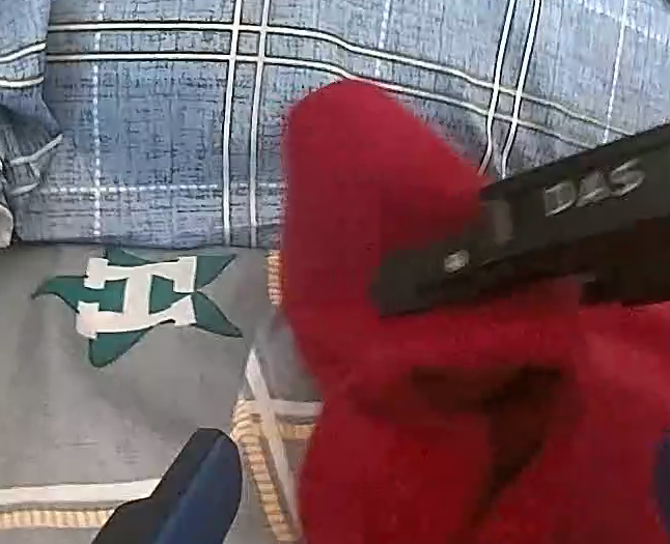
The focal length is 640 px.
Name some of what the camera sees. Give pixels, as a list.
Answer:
- small red garment (540, 519)

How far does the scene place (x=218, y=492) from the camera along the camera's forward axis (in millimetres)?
109

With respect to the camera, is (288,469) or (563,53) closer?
(288,469)

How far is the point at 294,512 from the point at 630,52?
12.80 inches

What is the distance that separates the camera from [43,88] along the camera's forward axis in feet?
0.975

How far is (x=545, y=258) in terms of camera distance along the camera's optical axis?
121mm

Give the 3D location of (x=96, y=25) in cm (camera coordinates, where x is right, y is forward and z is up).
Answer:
(-12.4, 29.0, 12.1)

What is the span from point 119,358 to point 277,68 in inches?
6.22

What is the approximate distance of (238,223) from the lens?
0.338 m

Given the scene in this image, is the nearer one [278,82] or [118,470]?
[118,470]

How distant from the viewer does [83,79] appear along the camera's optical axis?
299 millimetres

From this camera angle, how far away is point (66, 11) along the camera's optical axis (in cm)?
28.4

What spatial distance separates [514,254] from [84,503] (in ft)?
0.529

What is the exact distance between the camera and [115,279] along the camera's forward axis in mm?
296

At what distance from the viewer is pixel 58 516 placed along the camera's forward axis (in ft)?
0.612

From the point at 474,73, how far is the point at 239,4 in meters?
0.132

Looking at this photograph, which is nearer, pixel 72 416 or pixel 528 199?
pixel 528 199

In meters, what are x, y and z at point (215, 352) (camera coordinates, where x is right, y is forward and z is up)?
(-0.051, 0.264, -0.034)
